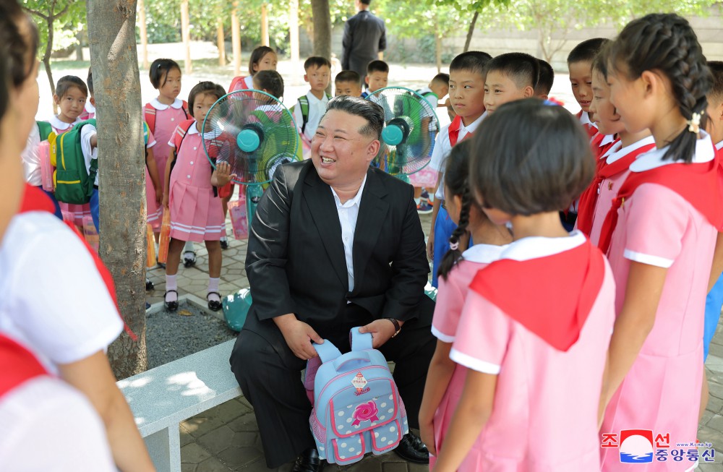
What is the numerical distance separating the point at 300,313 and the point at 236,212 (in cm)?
198

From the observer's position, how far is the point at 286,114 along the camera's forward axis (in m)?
4.13

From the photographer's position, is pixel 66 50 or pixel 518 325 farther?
pixel 66 50

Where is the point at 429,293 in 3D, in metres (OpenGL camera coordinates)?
(0.39, -0.33, -3.72)

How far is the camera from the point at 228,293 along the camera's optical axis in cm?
519

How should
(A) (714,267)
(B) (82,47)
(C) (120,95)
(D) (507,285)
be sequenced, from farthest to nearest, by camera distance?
(B) (82,47) → (C) (120,95) → (A) (714,267) → (D) (507,285)

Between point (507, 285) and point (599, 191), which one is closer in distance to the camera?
point (507, 285)

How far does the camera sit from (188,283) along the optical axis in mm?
5230

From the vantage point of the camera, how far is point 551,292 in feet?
4.95

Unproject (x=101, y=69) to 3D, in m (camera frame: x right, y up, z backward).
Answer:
(-1.22, 0.78, -3.02)

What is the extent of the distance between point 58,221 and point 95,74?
2.24m

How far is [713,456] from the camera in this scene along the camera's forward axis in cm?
310

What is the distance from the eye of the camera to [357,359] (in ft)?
9.03

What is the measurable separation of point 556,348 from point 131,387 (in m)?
1.94

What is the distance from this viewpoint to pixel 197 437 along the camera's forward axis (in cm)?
328

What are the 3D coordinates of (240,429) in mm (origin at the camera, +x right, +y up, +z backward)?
(-632, -1011, -3363)

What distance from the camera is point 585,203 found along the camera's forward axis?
8.23 feet

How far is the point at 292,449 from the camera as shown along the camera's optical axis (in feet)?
9.52

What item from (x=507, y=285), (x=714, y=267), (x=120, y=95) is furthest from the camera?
(x=120, y=95)

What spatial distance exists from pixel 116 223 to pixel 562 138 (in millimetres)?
2441

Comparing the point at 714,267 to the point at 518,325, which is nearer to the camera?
the point at 518,325

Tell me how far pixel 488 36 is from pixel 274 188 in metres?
20.3

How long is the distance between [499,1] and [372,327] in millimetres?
4619
